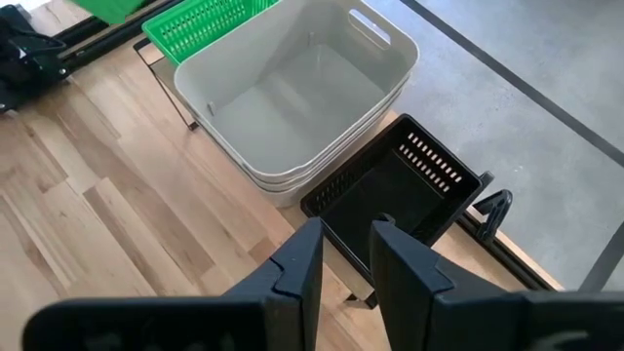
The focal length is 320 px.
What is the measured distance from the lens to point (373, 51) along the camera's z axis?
34.2 cm

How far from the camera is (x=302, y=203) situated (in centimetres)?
30.1

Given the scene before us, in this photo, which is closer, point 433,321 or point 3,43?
point 433,321

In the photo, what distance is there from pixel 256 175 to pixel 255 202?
266 mm

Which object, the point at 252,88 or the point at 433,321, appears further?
the point at 252,88

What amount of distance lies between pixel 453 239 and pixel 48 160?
0.68 metres

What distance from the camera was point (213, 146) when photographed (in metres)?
0.55

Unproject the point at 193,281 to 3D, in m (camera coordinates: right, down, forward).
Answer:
(-0.182, 0.154, 0.465)

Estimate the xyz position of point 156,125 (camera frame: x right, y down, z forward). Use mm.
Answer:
(-283, -91, 556)

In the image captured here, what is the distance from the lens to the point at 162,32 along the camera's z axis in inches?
15.13

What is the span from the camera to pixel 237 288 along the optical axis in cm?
6.2

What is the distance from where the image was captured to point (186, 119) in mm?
563

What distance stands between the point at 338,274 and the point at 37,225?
475 millimetres

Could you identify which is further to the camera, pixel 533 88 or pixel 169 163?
pixel 533 88

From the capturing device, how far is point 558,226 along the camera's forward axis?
1.36 m

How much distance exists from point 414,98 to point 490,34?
2.218 ft

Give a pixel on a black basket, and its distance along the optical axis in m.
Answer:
(391, 199), 0.359 m

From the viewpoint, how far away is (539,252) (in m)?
1.32
